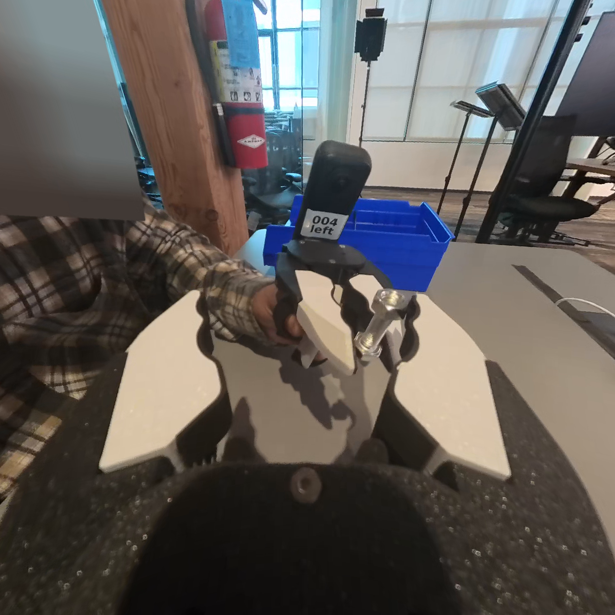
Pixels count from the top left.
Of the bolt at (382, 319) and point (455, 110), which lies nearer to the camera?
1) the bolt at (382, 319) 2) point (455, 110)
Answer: 1) the bolt at (382, 319)
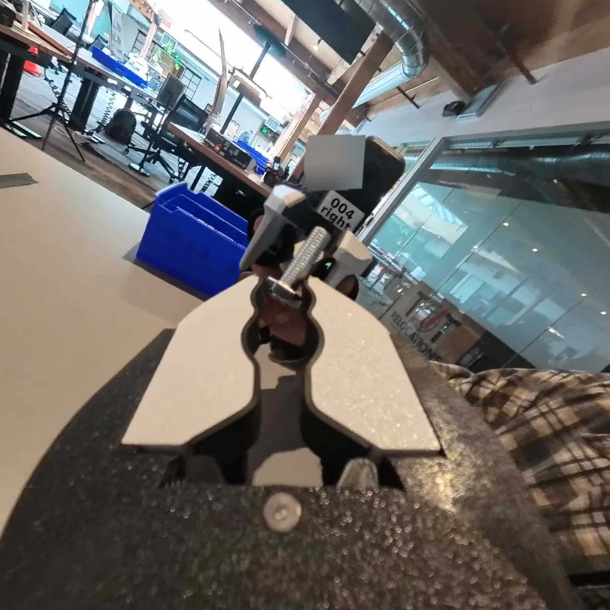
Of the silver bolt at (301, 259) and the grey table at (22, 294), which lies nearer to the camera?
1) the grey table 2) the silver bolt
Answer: 2) the silver bolt
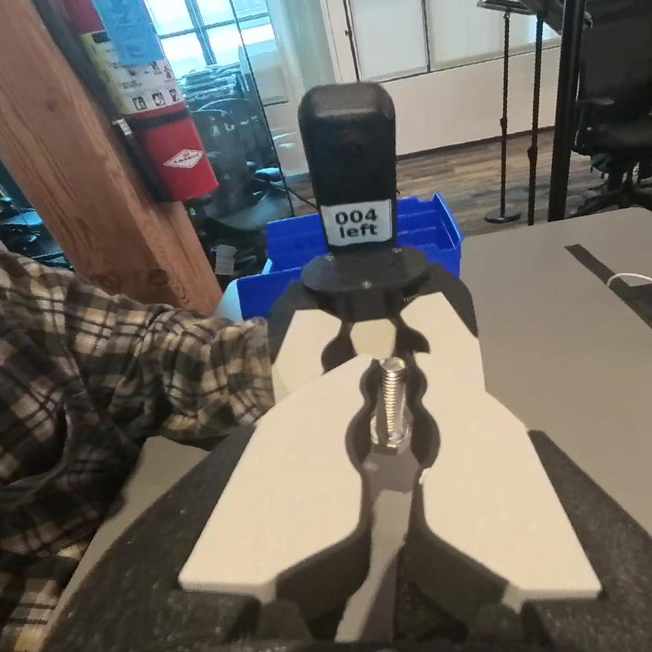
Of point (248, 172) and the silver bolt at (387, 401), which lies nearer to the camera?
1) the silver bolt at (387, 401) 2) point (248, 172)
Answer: 1) the silver bolt at (387, 401)
